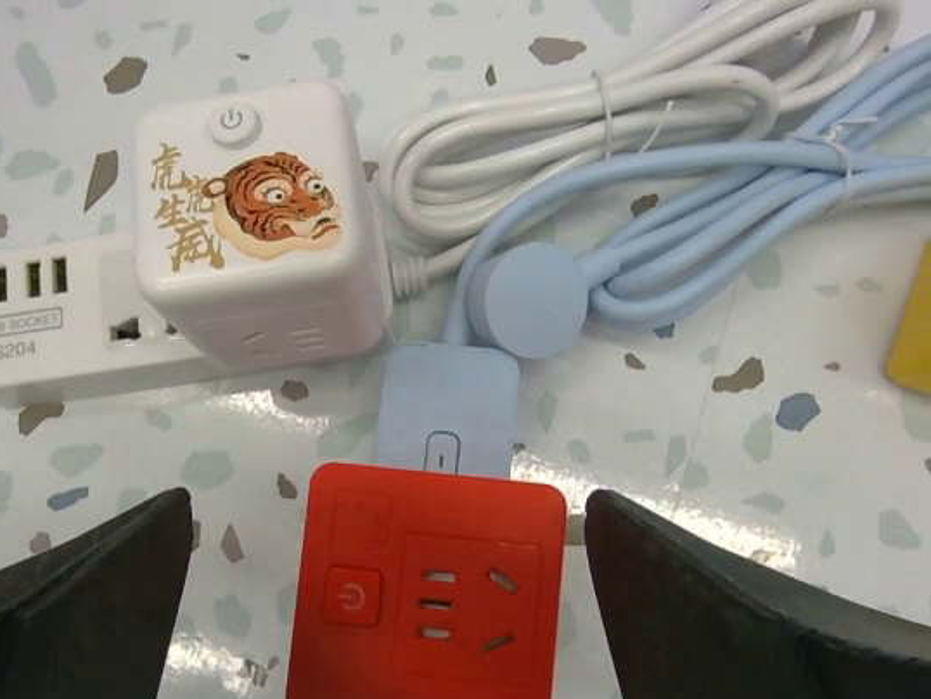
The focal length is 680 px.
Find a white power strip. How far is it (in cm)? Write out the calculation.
Position in the image: (42, 324)
Edge pixels: (67, 243), (88, 394)
Span in the image = sqrt((88 - 67)^2 + (394 - 243)^2) = 152 px
True span: about 5.3 cm
Distance = focal length * true span / span in the image = 680 * 5.3 / 152 = 23.7 cm
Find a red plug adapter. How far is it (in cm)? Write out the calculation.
Position in the image: (431, 580)
Edge pixels: (299, 593), (555, 620)
Span in the image = sqrt((555 - 299)^2 + (620 - 593)^2) = 257 px
True span: about 5.7 cm
Distance = focal length * true span / span in the image = 680 * 5.7 / 257 = 15.1 cm
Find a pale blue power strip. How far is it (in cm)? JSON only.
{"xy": [450, 397], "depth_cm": 21.7}
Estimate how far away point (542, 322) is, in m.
0.21
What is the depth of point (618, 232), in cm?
23.4
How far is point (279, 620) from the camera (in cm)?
23.9
